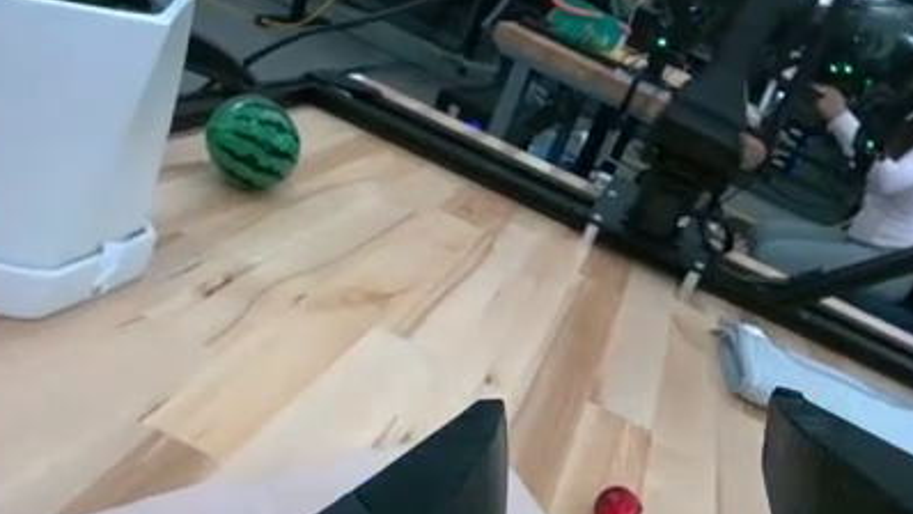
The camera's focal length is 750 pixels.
Which way must the green striped ball move to be centred horizontally in the photo, right or left?
a) left b) right
b) right

Is the green striped ball too wide for the jaws at an opening of 3.8 centimeters?
a) Yes b) No
a) Yes

